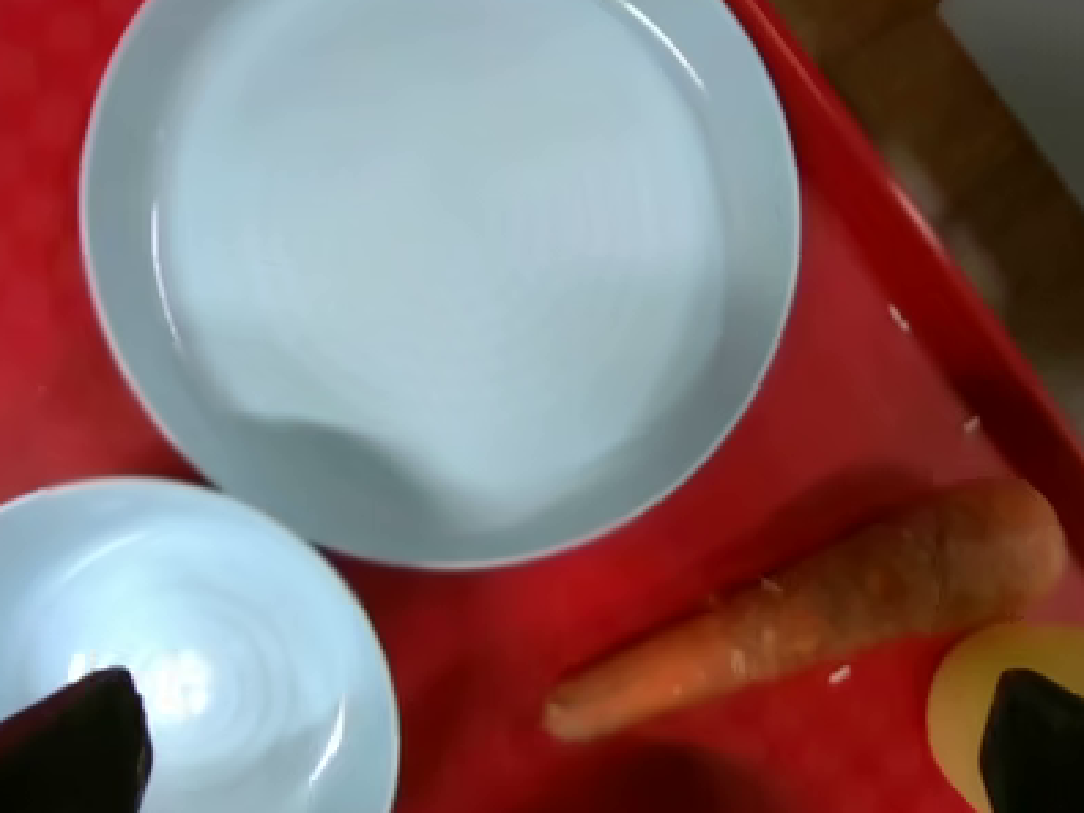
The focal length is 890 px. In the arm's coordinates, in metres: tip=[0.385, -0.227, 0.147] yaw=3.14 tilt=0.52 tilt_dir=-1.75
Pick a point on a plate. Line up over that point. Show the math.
Plate: pixel (442, 176)
Going straight down, the gripper lands at: (515, 556)
Offset right in the picture: about -0.021 m
Offset up in the picture: about 0.103 m
Picture right, in the arm's axes = (cos(yaw), sin(yaw)) = (cos(3.14), sin(3.14)) = (-1.000, 0.002)
Picture up, in the arm's axes = (-sin(yaw), cos(yaw)) = (-0.002, -1.000)
Move = offset right * picture right + offset up * picture up = -0.021 * (-1.000, 0.002) + 0.103 * (-0.002, -1.000) = (0.021, -0.103) m
Goal = tip + move = (0.385, -0.227) + (0.021, -0.103) = (0.406, -0.330) m
Distance to move = sqrt(0.021^2 + (-0.103)^2) = 0.105 m
Lined up to begin with (within 0.02 m)? 0.105 >= 0.02, so no
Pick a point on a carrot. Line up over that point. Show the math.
Carrot: pixel (951, 562)
Going straight down, the gripper lands at: (515, 556)
Offset right in the picture: about 0.112 m
Offset up in the picture: about -0.001 m
Picture right, in the arm's axes = (cos(yaw), sin(yaw)) = (cos(3.14), sin(3.14)) = (-1.000, 0.002)
Picture up, in the arm's axes = (-sin(yaw), cos(yaw)) = (-0.002, -1.000)
Move = offset right * picture right + offset up * picture up = 0.112 * (-1.000, 0.002) + (-0.001) * (-0.002, -1.000) = (-0.112, 0.001) m
Goal = tip + move = (0.385, -0.227) + (-0.112, 0.001) = (0.273, -0.226) m
Distance to move = sqrt((-0.112)^2 + 0.001^2) = 0.112 m
Lined up to begin with (within 0.02 m)? 0.112 >= 0.02, so no
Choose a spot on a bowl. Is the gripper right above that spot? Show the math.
Bowl: pixel (130, 573)
Going straight down, the gripper lands at: (515, 556)
Offset right in the picture: about -0.101 m
Offset up in the picture: about -0.006 m
Picture right, in the arm's axes = (cos(yaw), sin(yaw)) = (cos(3.14), sin(3.14)) = (-1.000, 0.002)
Picture up, in the arm's axes = (-sin(yaw), cos(yaw)) = (-0.002, -1.000)
Move = offset right * picture right + offset up * picture up = -0.101 * (-1.000, 0.002) + (-0.006) * (-0.002, -1.000) = (0.101, 0.006) m
Goal = tip + move = (0.385, -0.227) + (0.101, 0.006) = (0.486, -0.221) m
Distance to move = sqrt(0.101^2 + 0.006^2) = 0.101 m
Lined up (within 0.02 m)? 0.101 >= 0.02, so no
